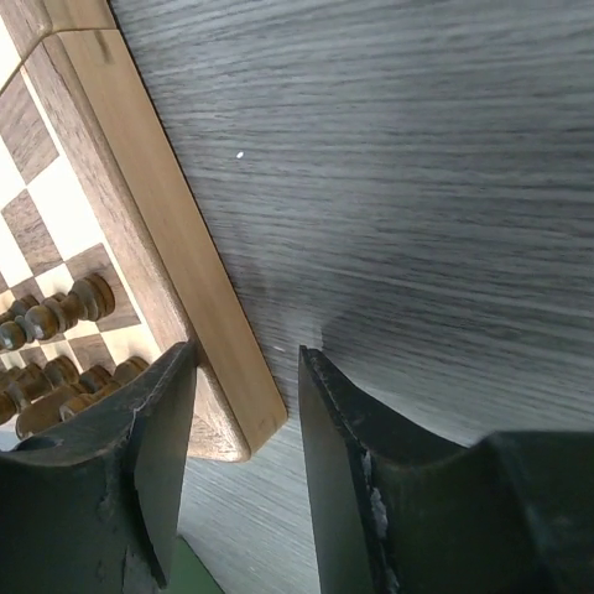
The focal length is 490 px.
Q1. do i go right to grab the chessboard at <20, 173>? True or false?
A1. False.

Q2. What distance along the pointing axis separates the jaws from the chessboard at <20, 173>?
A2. 0.06 m.

